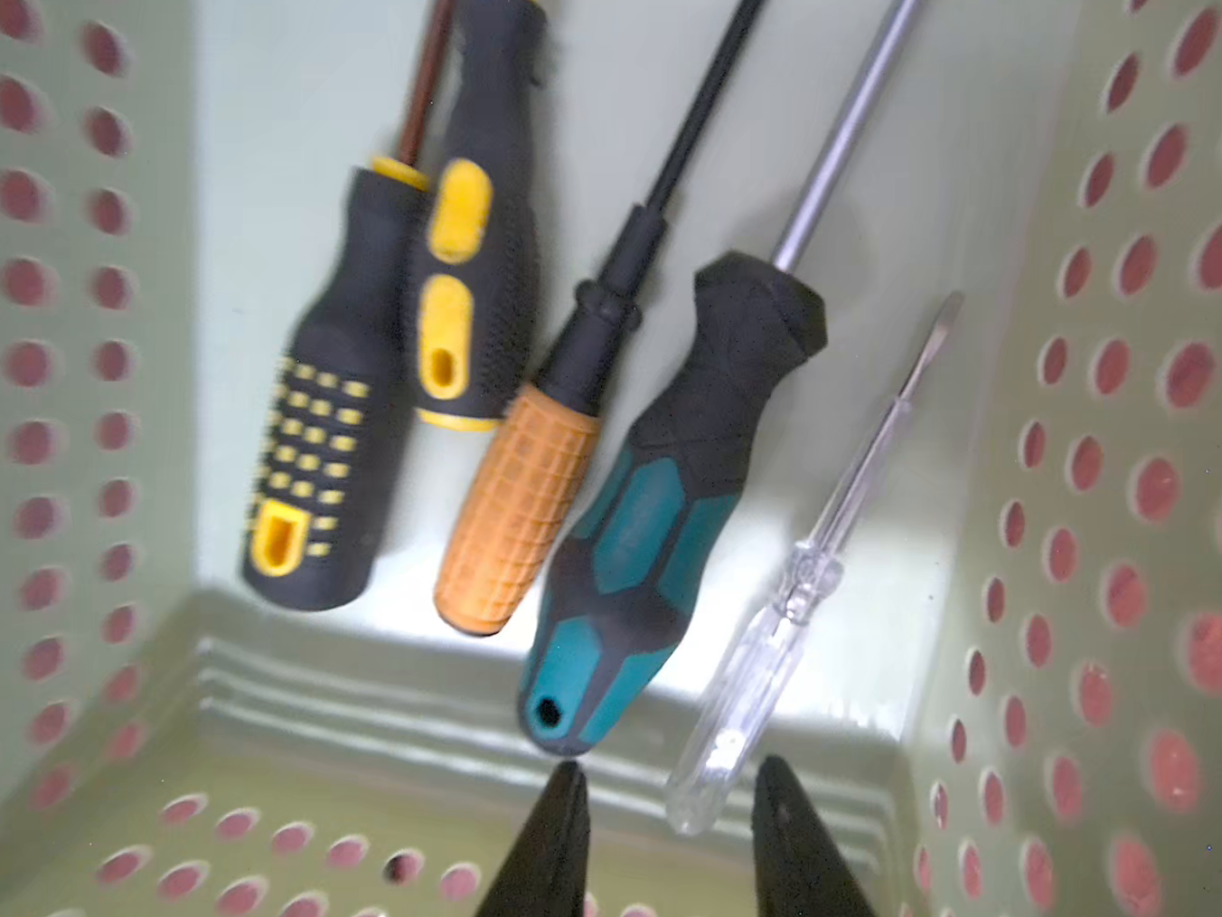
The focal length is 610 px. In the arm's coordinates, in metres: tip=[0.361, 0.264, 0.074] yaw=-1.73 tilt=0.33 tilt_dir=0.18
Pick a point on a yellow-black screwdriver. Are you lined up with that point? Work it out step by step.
Yellow-black screwdriver: pixel (341, 398)
Spot straight below the gripper: (697, 628)
Error right in the picture ≈ -0.074 m
Error up in the picture ≈ 0.055 m
Picture right, in the arm's axes = (cos(yaw), sin(yaw)) = (cos(-1.73), sin(-1.73)) = (-0.159, -0.987)
Picture up, in the arm's axes = (-sin(yaw), cos(yaw)) = (0.987, -0.159)
Move = error right × picture right + error up × picture up = -0.074 × (-0.159, -0.987) + 0.055 × (0.987, -0.159) = (0.066, 0.064) m
Goal = tip + move = (0.361, 0.264) + (0.066, 0.064) = (0.427, 0.328) m
Distance to move = √(0.066² + 0.064²) = 0.092 m
Lined up (within 0.02 m)? 0.092 ≥ 0.02, so no
